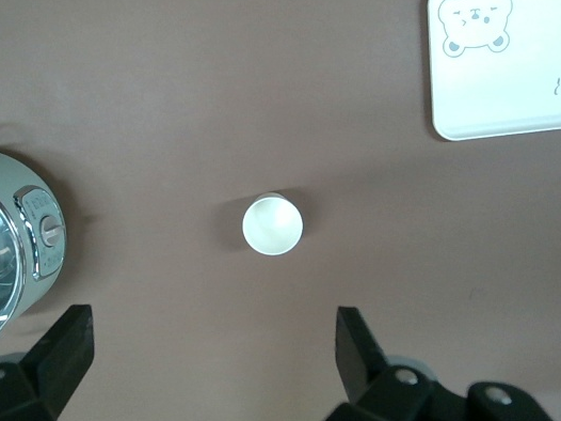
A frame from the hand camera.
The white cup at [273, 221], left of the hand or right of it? right
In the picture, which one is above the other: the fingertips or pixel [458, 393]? the fingertips
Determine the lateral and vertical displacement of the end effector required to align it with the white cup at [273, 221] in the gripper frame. right by 5.5 cm; down by 4.0 cm
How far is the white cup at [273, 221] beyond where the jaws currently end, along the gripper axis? around 39.8 cm
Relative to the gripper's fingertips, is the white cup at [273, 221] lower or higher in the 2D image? higher
